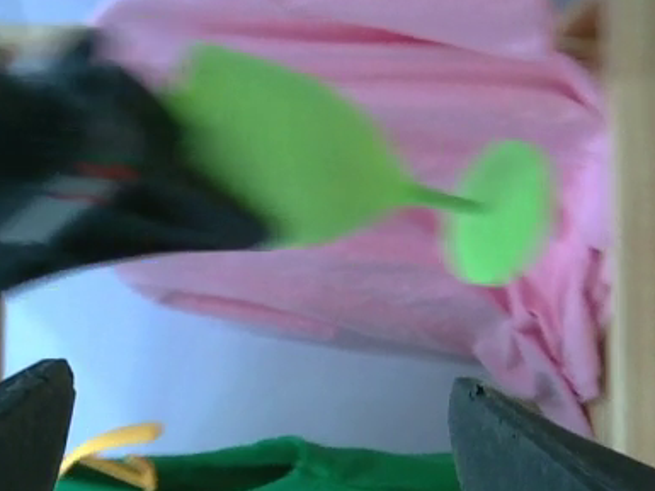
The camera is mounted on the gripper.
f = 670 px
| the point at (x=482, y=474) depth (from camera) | 4.9 in |
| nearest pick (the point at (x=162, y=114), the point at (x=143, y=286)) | The point at (x=162, y=114) |
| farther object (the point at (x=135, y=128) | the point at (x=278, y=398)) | The point at (x=278, y=398) |
